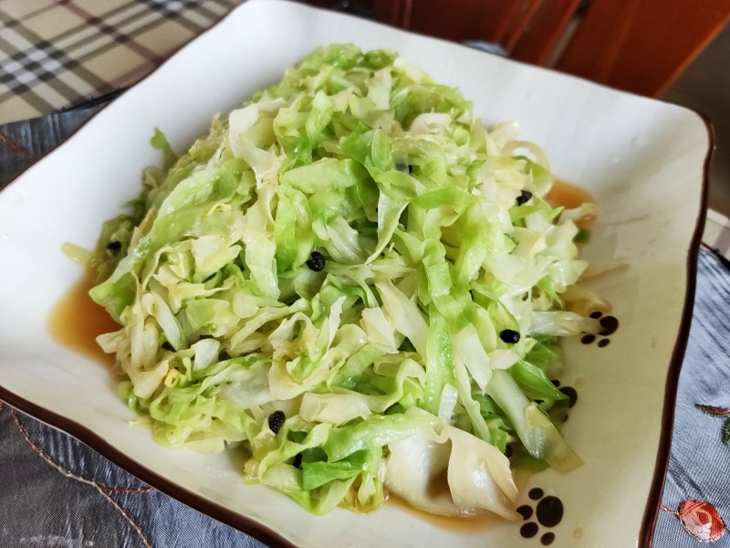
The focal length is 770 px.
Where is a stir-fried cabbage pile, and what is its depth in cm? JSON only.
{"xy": [350, 293], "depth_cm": 24.4}
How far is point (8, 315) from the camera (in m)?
0.249
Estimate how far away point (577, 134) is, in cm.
31.5
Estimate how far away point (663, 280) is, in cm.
25.5
